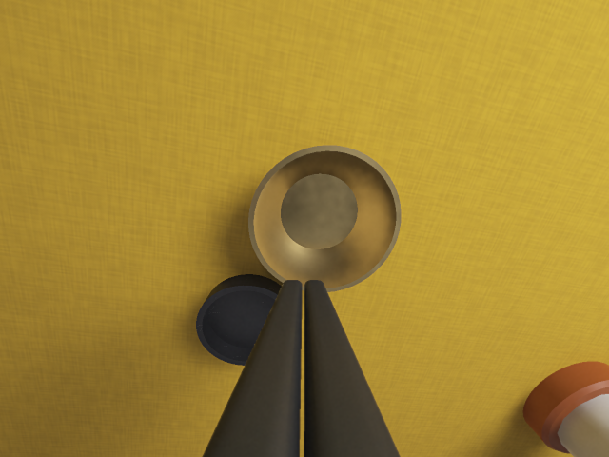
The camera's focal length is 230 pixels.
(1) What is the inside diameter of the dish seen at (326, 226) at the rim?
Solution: roughly 7.2 cm
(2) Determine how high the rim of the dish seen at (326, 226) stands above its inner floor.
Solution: roughly 2.5 cm
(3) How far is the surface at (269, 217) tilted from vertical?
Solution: roughly 33°
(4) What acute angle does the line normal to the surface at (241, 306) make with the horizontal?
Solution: roughly 90°
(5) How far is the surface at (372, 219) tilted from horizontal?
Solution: roughly 58°
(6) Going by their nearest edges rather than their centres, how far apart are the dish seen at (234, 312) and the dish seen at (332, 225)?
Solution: roughly 1.8 cm
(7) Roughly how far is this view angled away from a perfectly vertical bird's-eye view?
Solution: roughly 19°
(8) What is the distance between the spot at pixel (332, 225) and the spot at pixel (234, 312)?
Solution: roughly 8.8 cm
